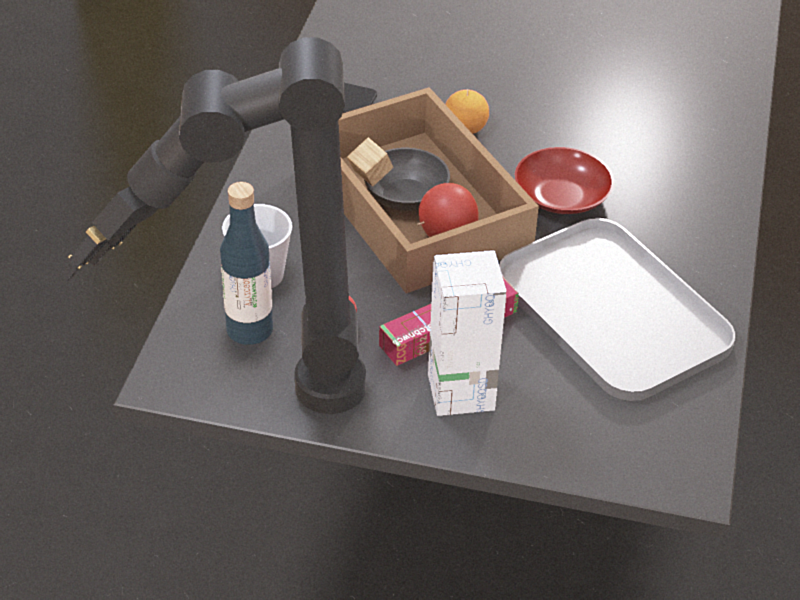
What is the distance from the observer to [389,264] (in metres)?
2.045

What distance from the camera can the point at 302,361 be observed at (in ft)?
6.177

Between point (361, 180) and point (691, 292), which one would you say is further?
point (361, 180)

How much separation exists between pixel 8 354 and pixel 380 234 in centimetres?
121.8

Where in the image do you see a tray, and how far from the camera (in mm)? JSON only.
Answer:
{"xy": [617, 309], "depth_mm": 2007}

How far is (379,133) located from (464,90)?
145 millimetres

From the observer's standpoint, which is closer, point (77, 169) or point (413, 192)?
point (413, 192)

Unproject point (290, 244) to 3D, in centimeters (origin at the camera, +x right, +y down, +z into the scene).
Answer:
(-15.0, -7.6, 209.0)

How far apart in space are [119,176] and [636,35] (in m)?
1.367

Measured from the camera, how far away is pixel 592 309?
2006 mm

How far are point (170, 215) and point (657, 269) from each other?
1.499 meters

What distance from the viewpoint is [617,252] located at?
208.8 cm

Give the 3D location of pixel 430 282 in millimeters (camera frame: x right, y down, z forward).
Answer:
(41, -23, 2035)

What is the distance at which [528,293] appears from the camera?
2.026 m

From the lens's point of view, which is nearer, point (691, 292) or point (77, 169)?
point (691, 292)

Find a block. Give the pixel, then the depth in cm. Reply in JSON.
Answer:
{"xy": [370, 162], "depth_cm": 209.2}

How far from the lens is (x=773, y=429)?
289.0cm

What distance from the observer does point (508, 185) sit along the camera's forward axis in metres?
2.080

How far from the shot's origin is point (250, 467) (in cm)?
279.5
